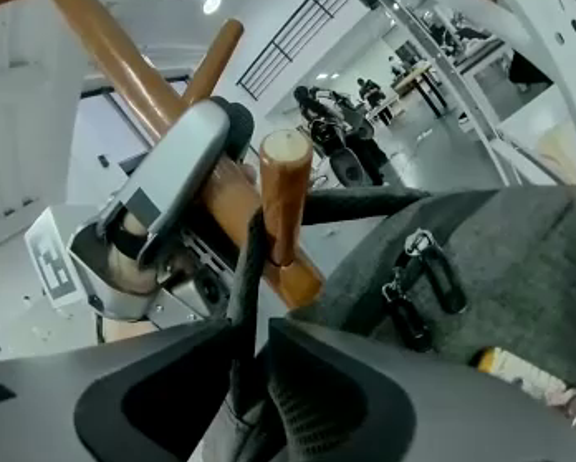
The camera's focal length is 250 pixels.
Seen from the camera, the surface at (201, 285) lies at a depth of 16.4 centimetres.
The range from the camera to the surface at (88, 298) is 12.3 centimetres.
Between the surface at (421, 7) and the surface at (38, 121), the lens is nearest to the surface at (421, 7).
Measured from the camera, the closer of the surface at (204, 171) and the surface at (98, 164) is the surface at (204, 171).
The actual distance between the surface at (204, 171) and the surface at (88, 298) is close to 10.8 centimetres.
